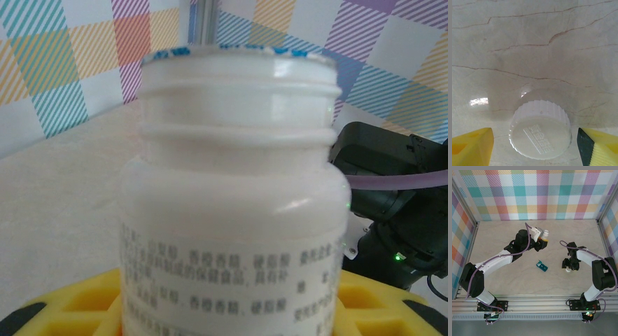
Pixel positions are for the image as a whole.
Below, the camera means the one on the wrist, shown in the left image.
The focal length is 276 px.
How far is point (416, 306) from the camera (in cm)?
6.0
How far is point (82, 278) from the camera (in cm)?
32.3
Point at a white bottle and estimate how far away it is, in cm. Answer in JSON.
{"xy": [234, 196], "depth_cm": 4.6}
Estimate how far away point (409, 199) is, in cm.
21.2
